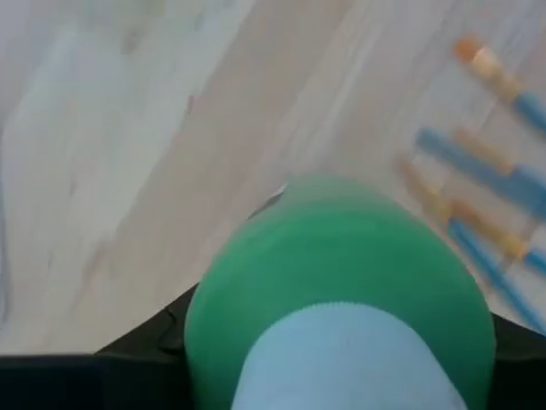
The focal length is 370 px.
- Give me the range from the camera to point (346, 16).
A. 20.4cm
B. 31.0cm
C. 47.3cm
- A.
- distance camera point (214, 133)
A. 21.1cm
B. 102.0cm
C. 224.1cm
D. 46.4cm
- A.
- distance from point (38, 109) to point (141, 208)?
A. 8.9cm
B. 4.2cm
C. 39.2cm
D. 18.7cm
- A.
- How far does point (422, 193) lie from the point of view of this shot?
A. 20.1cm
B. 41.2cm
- A.
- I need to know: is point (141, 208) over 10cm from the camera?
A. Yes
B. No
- A.
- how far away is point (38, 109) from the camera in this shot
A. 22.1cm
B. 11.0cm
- A.
